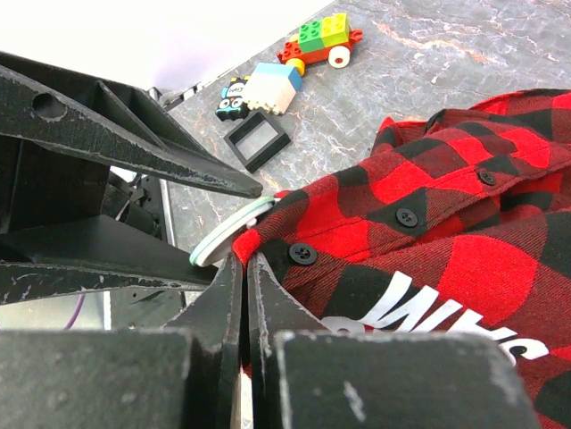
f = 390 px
[INFO] pixel 326,153 depth: 479 millimetres
[INFO] pixel 329,150 camera range: 479 millimetres
[INFO] range pixel 245,136 to pixel 326,153: 125 millimetres
[INFO] distance from pixel 378,59 to pixel 169,312: 418 millimetres
[INFO] sensor-to-pixel 92,301 distance: 533 millimetres
[INFO] distance from camera to pixel 365,132: 468 millimetres
[INFO] depth to pixel 245,136: 537 millimetres
[INFO] camera range to pixel 169,312: 470 millimetres
